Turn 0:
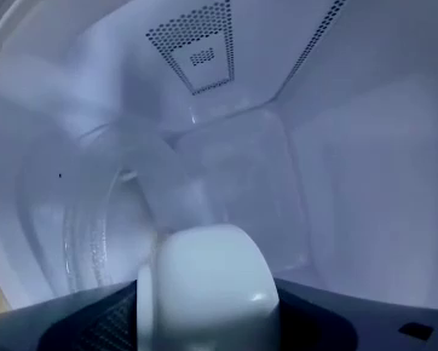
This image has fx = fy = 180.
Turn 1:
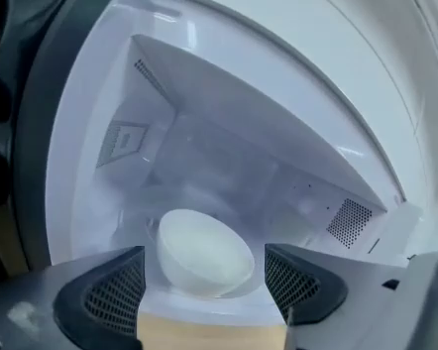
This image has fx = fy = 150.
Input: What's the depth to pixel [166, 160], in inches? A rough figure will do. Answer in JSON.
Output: {"estimate_in": 12}
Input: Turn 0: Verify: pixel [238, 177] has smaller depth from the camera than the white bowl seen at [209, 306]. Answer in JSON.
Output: {"estimate": false}
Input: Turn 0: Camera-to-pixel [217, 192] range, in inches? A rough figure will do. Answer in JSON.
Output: {"estimate_in": 11}
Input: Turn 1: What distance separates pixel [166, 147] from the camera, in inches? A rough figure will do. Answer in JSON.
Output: {"estimate_in": 12}
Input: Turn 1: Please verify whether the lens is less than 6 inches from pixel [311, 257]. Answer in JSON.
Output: {"estimate": true}
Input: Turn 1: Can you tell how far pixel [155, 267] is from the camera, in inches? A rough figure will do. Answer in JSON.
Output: {"estimate_in": 5}
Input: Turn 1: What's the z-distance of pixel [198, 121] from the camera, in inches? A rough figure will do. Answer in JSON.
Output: {"estimate_in": 12}
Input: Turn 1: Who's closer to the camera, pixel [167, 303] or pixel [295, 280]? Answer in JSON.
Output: {"estimate": "pixel [295, 280]"}
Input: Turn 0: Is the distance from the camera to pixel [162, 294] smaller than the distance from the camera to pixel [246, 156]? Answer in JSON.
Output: {"estimate": true}
